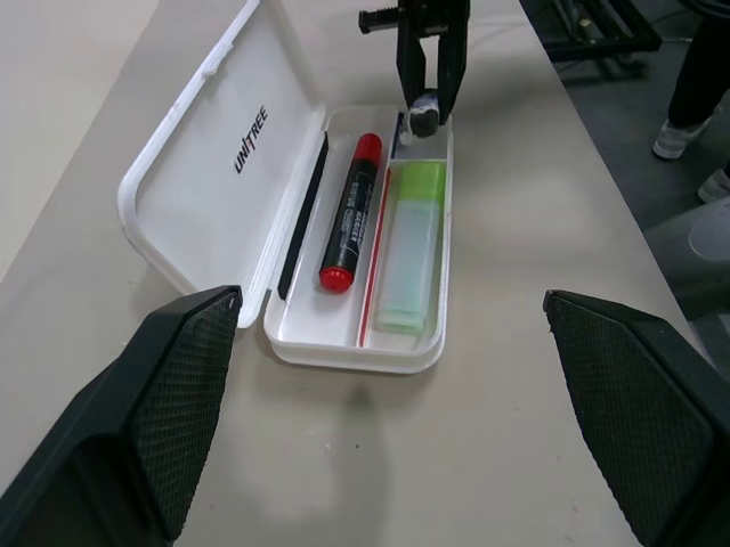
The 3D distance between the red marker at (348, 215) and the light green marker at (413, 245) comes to 4.1 centimetres.
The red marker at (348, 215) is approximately 1.8 centimetres in width.
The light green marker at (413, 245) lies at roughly 25.1 centimetres from the camera.
